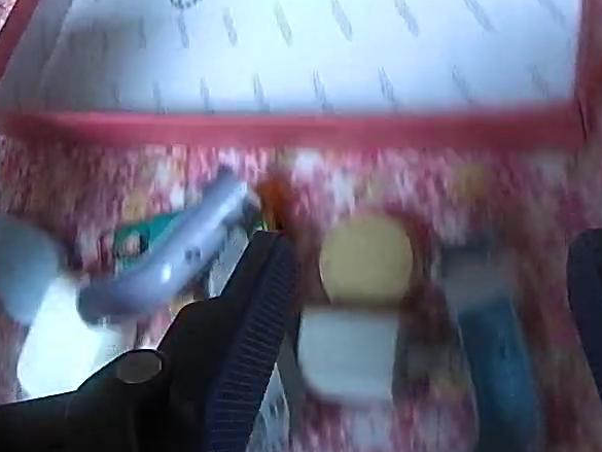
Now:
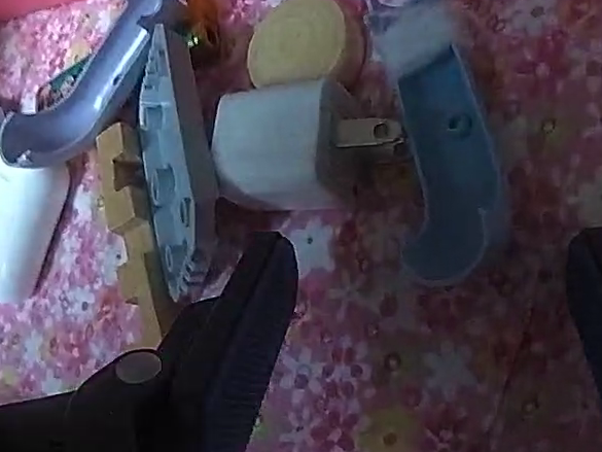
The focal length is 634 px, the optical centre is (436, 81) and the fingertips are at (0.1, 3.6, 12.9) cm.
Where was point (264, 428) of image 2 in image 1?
out of view
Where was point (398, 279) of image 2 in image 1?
out of view
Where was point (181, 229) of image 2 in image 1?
[272, 421]
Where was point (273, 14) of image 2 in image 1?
[341, 224]
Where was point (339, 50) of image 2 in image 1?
[405, 277]
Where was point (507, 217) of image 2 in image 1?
[540, 438]
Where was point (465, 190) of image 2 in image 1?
[509, 414]
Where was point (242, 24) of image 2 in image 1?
[308, 219]
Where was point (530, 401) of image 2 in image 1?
out of view
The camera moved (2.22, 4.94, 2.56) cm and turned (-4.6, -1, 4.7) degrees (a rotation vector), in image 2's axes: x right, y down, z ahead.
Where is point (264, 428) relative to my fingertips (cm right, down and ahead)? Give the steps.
In image 1: out of view, so can't triangulate
Depth by eye ≈ 12.7 cm
Right of the camera ≈ -4.0 cm
Down from the camera ≈ 8.0 cm
From the fingertips = (right, down, depth) - fingertips = (-4.0, 8.0, 12.7) - (0.1, 3.6, 12.9) = (-4.1, 4.4, -0.2) cm
If I closed now, would that point be between the fingertips? no
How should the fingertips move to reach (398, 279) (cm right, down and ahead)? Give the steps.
In image 1: out of view, so can't triangulate
Depth by eye ≈ 13.3 cm
Right of the camera = (x - centre x) × depth / focal length = (398 - 436) × 13.3 / 634 = -0.8 cm
Down from the camera = (y - centre y) × depth / focal length = (279 - 81) × 13.3 / 634 = 4.2 cm
From the fingertips = (right, down, depth) - fingertips = (-0.8, 4.2, 13.3) - (0.1, 3.6, 12.9) = (-0.9, 0.6, 0.4) cm
If I closed now, would that point be between the fingertips? yes
